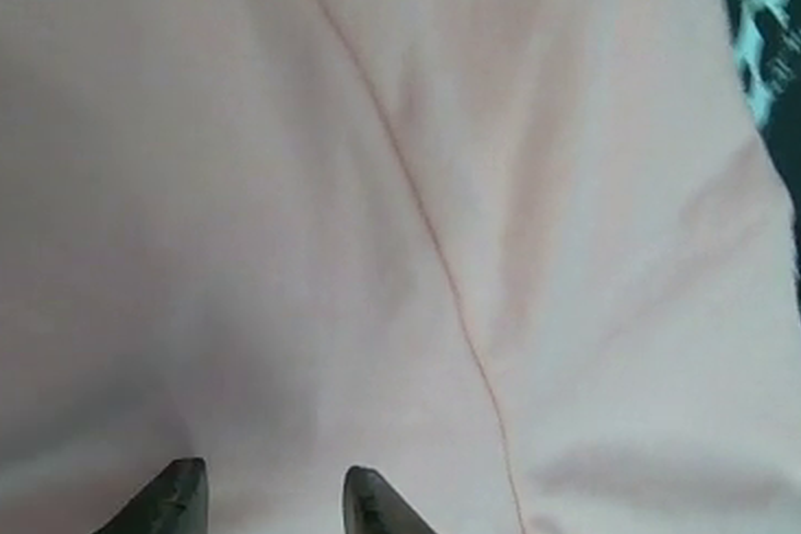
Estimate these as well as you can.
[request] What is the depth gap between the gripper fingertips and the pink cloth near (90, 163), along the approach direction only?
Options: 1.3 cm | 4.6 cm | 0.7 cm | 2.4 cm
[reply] 2.4 cm
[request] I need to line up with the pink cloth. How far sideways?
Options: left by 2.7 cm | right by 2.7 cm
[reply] left by 2.7 cm
